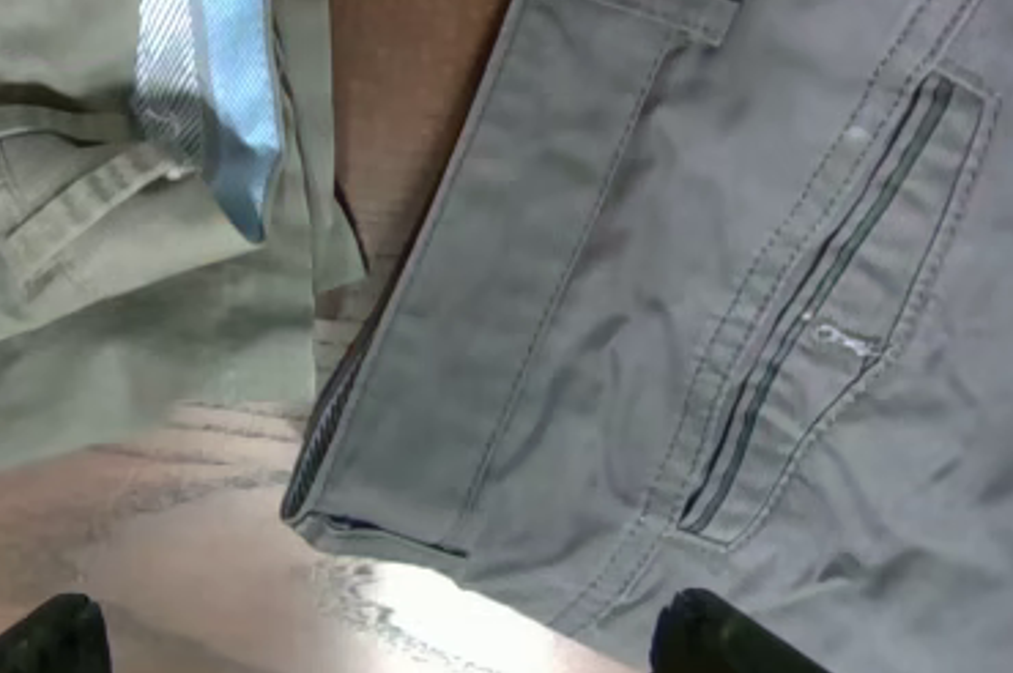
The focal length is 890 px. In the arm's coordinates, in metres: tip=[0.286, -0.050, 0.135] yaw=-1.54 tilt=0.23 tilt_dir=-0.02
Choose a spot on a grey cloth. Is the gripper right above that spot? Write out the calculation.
Grey cloth: at (806, 359)
Spot straight below the gripper: (374, 324)
Offset right in the image: about 0.117 m
Offset up in the image: about -0.009 m
Image right, in the arm's axes = (cos(yaw), sin(yaw)) = (cos(-1.54), sin(-1.54)) = (0.031, -1.000)
Image up, in the arm's axes = (-sin(yaw), cos(yaw)) = (1.000, 0.031)
Move = offset right * image right + offset up * image up = 0.117 * (0.031, -1.000) + (-0.009) * (1.000, 0.031) = (-0.005, -0.117) m
Target = tip + move = (0.286, -0.050) + (-0.005, -0.117) = (0.281, -0.167) m
Length of the move = sqrt((-0.005)^2 + (-0.117)^2) = 0.117 m
Lined up (within 0.02 m)? 0.117 >= 0.02, so no
